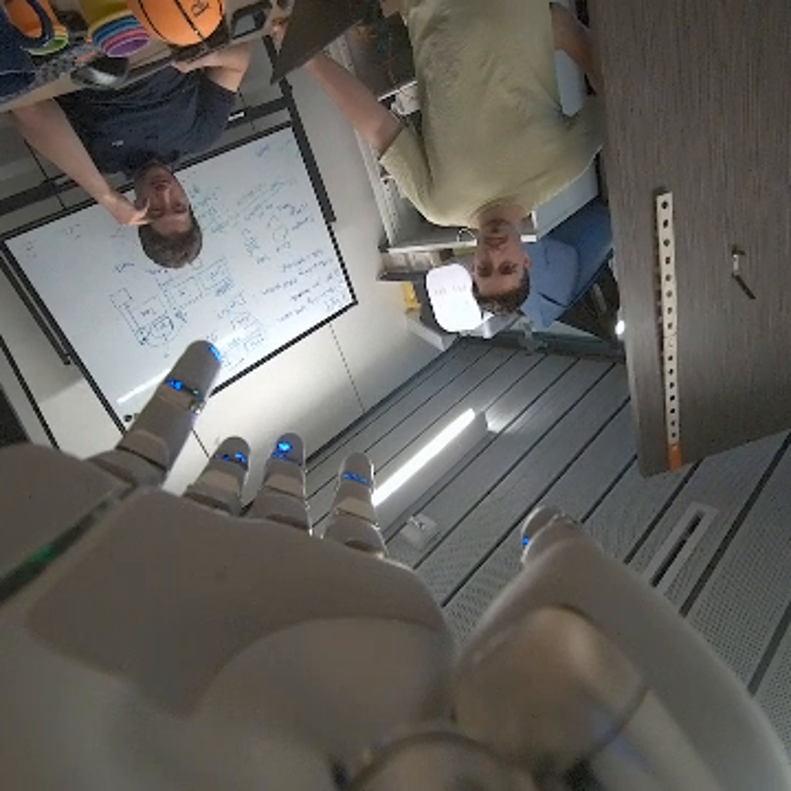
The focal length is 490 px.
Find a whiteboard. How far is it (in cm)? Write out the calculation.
Pixel: (262, 288)
Opposite edges: (60, 331), (326, 226)
Apparent size = sqrt((326 - 60)^2 + (331 - 226)^2) = 286 px
Real size: about 112.7 cm
Distance = focal length * real size / apparent size = 490 * 112.7 / 286 = 193.1 cm
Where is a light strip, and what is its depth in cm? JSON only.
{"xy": [458, 427], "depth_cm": 229.4}
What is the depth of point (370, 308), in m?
2.747
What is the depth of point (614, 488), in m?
1.884
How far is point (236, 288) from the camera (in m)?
2.047
